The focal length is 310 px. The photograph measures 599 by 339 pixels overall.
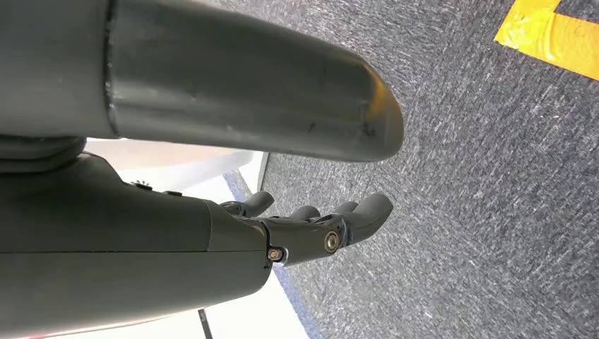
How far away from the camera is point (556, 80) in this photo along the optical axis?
305 mm

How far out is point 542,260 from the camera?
1.107 ft

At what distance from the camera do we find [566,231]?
0.315 m

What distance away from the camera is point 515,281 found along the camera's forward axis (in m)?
0.363

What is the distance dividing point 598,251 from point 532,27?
0.772 ft

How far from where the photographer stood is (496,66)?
0.348m

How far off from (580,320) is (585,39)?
0.931 feet

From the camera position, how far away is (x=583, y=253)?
30.7 cm

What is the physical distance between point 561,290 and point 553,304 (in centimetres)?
1.9

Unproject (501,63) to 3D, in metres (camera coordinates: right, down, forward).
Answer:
(0.232, -0.125, 0.343)

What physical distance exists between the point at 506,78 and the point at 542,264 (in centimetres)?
21.4

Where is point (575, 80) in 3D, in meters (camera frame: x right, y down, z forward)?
(0.270, -0.091, 0.294)

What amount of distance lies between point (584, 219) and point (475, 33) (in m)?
0.235

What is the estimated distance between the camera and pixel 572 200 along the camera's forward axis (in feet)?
1.009

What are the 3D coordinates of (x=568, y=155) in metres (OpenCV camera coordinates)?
(0.274, -0.019, 0.305)

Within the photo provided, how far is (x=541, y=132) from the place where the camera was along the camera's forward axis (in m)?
0.321

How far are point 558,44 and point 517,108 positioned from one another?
0.068 meters

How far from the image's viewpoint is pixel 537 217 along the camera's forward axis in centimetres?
33.5
